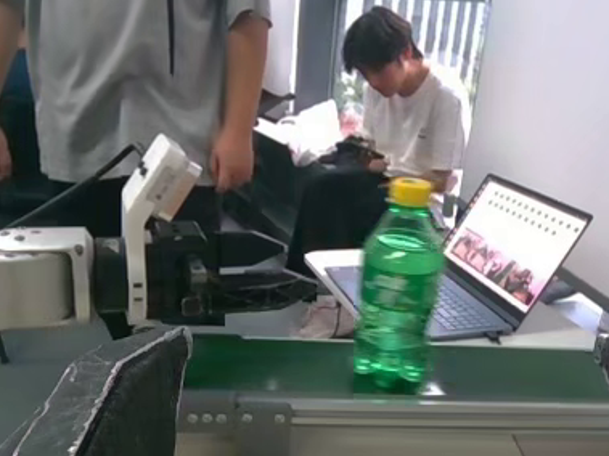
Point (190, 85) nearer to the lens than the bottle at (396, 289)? No
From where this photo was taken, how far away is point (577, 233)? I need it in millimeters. 1056 mm
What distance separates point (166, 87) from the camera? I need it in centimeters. 113.4 cm
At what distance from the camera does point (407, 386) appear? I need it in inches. 18.8 in
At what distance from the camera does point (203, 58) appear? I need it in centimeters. 113.3 cm
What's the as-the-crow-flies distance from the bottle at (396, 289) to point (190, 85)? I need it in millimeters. 785 mm
